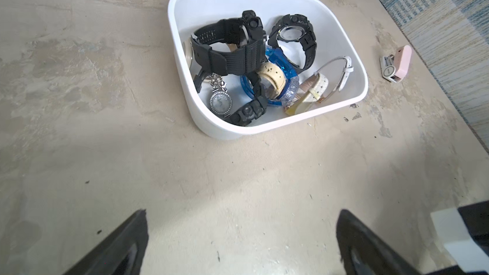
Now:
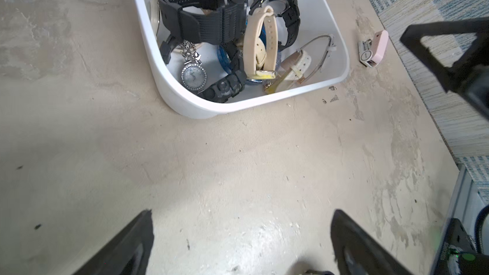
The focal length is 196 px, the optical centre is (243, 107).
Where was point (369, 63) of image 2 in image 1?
[393, 78]
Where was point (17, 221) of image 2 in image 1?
[85, 227]
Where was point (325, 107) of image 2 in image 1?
[347, 125]
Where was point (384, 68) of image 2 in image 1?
[410, 82]
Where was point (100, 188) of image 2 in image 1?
[145, 201]
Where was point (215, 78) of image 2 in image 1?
[239, 103]
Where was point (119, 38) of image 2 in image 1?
[160, 73]
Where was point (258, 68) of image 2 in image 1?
[277, 93]
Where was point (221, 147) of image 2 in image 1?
[246, 166]
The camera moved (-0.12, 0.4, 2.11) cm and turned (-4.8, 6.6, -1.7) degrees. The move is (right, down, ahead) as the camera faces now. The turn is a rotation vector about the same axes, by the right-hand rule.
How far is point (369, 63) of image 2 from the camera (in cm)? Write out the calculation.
Same point in image 1: (393, 78)
Lens distortion: small
Corrected for the turn = (393, 78) rotated by (4.8, -6.6, 1.7) degrees = (363, 68)
Disparity in x = 363 - 369 = -6 px, too small to triangulate
Depth ~ 39.9 cm
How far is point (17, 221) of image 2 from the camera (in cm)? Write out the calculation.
Same point in image 1: (85, 227)
Lens distortion: small, but non-square pixels can throw off triangulation
Depth ~ 12.1 cm
